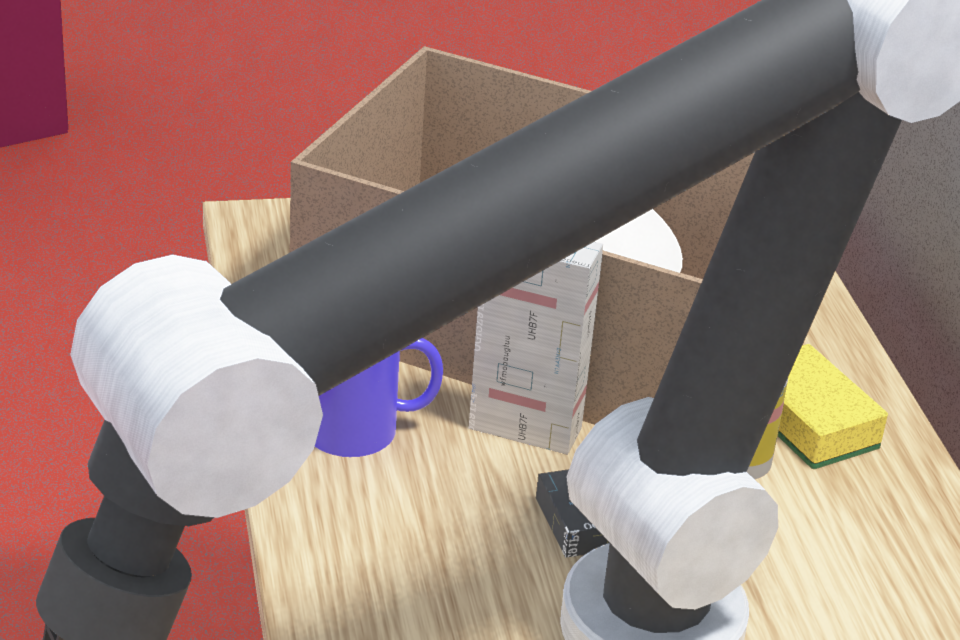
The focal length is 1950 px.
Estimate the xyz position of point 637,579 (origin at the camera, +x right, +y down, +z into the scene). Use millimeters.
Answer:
(112, 185, 1389)

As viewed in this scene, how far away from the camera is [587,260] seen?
1.535 m

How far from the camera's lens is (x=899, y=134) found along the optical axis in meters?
1.891

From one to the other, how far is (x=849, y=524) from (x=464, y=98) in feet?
1.873

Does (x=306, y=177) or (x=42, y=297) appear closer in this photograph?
(x=306, y=177)

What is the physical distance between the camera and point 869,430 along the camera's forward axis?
164.5 centimetres

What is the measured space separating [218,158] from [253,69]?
34.9 cm

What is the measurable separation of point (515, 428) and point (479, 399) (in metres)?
0.039

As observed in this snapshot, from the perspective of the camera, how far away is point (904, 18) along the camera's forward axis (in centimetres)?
116.8

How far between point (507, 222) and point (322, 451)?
538mm

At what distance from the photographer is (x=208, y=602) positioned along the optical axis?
8.203 feet

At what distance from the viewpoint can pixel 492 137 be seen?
187.9 centimetres

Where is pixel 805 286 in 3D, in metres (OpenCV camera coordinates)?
(0.214, -0.022, 1.281)

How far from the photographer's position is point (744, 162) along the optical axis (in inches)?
69.87

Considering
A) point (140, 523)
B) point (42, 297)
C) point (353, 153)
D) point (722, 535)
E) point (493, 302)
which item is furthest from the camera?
point (42, 297)

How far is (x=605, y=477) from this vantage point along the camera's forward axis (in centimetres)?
137.2

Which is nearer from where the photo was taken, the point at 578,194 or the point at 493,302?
the point at 578,194

